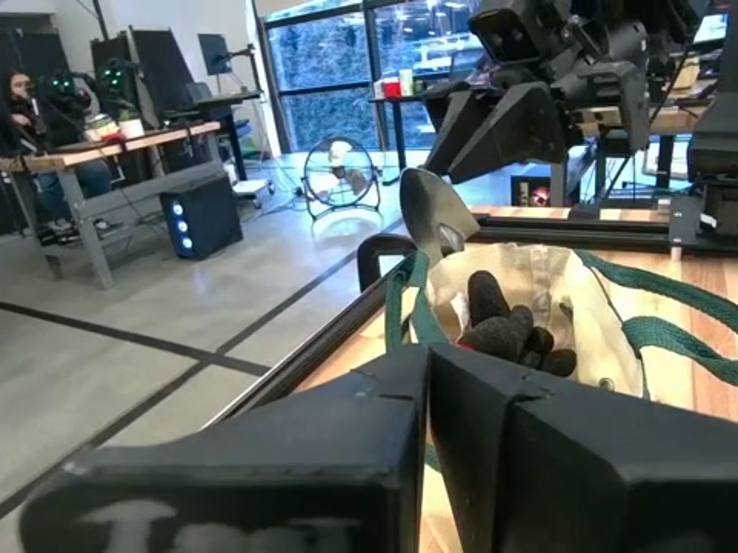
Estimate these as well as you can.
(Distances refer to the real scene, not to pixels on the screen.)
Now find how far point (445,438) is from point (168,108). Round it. About 4.17 metres
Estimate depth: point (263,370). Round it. About 2.16 metres
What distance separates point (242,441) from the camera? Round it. About 0.05 metres
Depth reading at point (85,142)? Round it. About 3.30 metres
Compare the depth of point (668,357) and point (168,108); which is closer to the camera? Point (668,357)
